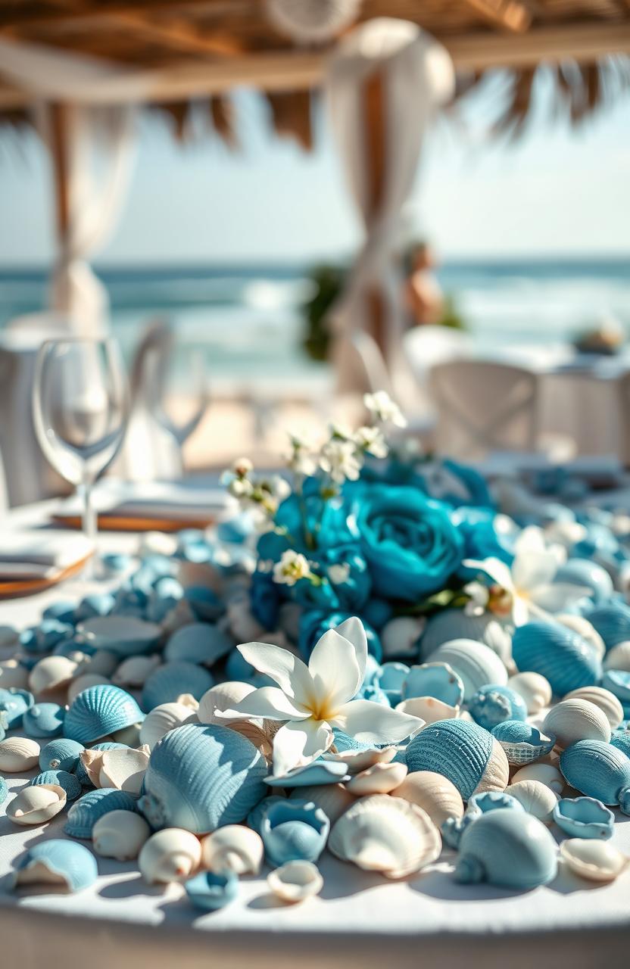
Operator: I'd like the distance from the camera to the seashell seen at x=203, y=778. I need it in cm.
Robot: About 70.1 cm.
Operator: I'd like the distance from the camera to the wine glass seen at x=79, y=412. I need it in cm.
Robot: About 107.1 cm.
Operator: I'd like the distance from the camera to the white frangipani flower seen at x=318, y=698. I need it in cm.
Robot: About 76.5 cm.
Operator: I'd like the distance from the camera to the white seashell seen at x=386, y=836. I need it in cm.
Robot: About 67.1 cm.
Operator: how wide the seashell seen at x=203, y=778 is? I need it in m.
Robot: About 0.065 m.
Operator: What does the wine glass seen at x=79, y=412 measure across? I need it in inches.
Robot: About 2.9 in.
